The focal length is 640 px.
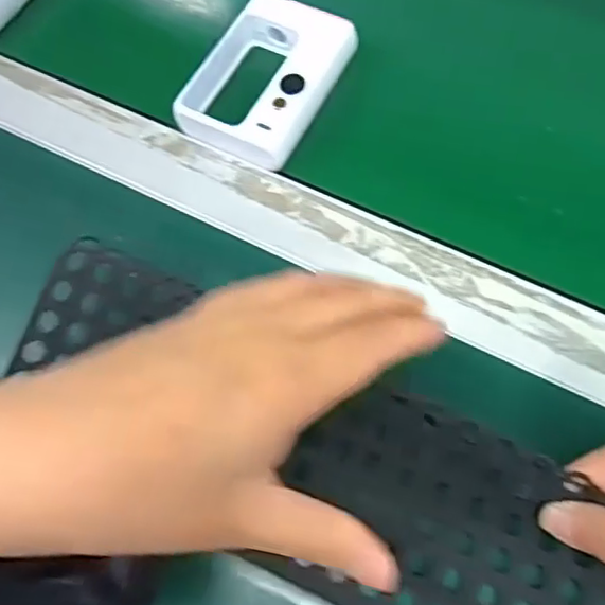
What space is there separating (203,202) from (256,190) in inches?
1.11

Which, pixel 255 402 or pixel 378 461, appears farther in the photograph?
pixel 378 461

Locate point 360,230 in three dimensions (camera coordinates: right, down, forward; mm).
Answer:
(30, -38, 323)

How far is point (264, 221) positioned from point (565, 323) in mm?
152

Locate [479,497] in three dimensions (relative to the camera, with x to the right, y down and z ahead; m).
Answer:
(0.071, 0.075, 0.268)

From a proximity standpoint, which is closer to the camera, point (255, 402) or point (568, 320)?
point (255, 402)

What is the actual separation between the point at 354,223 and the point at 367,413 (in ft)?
0.33

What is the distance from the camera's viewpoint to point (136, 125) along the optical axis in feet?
1.15

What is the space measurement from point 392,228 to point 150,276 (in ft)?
0.40

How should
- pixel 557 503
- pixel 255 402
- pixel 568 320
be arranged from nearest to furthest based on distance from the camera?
1. pixel 255 402
2. pixel 557 503
3. pixel 568 320

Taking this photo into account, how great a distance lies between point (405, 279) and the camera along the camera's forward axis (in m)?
0.31

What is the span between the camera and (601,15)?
688mm

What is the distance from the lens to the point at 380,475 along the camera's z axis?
10.92 inches

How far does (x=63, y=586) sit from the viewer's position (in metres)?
0.19

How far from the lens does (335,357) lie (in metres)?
0.20

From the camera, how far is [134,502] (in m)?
0.17

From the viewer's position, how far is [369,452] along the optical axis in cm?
27.7

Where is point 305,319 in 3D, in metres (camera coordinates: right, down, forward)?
(0.001, 0.004, 0.202)

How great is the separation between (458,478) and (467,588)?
0.134ft

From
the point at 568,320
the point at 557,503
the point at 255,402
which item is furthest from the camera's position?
the point at 568,320

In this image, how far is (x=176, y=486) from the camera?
0.583 ft

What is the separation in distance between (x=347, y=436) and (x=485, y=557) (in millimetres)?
70
